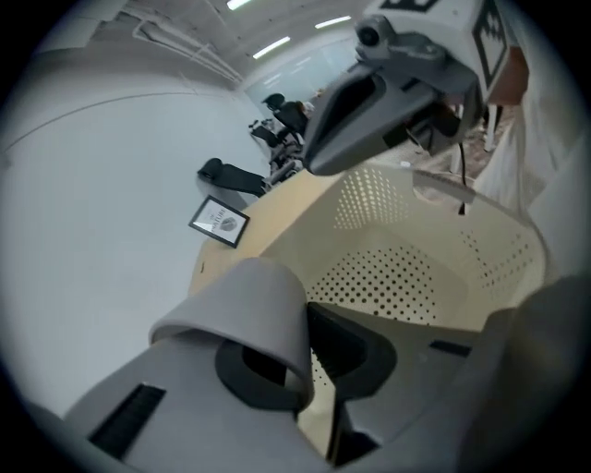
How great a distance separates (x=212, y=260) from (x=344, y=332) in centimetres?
70.4

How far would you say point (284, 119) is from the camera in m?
1.399

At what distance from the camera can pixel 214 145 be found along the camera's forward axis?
141.3 cm

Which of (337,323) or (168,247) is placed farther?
(168,247)

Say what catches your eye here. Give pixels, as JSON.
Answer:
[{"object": "basket", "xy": [396, 276]}, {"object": "cup", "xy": [248, 314]}]

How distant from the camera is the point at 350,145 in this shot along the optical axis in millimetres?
82

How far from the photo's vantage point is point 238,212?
579 mm

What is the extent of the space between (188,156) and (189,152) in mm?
63

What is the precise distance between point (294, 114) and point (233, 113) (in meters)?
2.274

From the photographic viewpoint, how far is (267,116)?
446.8 centimetres

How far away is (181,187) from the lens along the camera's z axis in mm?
831

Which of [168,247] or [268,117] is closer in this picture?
[168,247]

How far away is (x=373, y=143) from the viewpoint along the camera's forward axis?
0.074 meters

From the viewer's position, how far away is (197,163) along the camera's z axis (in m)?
1.049

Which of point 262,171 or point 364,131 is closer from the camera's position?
point 364,131

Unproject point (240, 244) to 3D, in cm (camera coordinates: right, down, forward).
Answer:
(-23.1, 3.2, 53.9)

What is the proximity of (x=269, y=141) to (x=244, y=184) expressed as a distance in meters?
2.522

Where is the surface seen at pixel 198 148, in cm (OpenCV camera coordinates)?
(-103.4, -91.8, 112.2)
